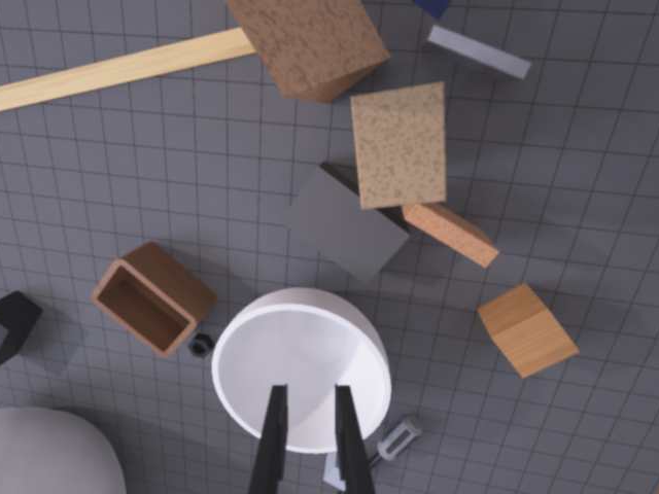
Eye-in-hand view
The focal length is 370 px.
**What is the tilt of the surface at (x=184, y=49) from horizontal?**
0°

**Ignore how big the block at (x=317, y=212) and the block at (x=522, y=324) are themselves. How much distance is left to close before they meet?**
87 millimetres

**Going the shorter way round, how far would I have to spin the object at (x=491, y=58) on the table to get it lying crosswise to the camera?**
22°

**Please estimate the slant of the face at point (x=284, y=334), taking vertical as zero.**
89°

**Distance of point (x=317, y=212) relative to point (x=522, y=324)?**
155 millimetres

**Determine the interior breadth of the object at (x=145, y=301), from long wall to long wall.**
42 millimetres

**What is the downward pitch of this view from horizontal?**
69°

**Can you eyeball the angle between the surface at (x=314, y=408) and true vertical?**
24°

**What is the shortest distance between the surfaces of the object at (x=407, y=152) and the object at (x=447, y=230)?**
10 millimetres

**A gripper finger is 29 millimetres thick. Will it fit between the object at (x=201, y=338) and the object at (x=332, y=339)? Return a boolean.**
true

